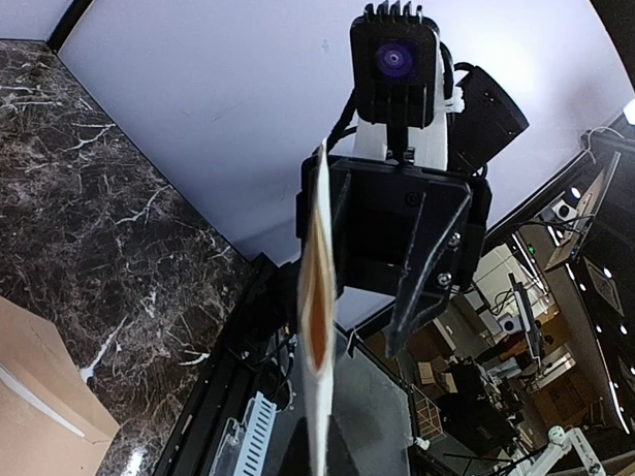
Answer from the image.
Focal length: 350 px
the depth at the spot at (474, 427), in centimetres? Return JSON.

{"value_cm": 293.5}

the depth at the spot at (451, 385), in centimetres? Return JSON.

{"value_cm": 316.9}

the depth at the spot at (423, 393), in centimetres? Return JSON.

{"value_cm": 314.3}

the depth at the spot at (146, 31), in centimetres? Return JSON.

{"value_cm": 60.1}

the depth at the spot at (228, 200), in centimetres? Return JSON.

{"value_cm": 72.6}

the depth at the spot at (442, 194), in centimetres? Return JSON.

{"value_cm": 15.2}

